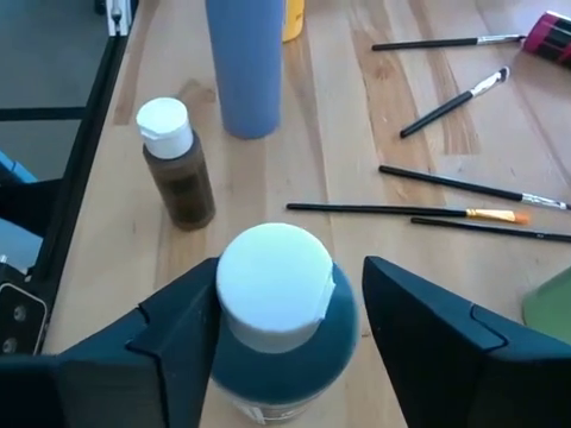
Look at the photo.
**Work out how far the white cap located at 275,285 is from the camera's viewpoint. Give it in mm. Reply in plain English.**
That's 86 mm.

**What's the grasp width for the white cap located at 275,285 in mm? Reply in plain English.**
Something like 26 mm.

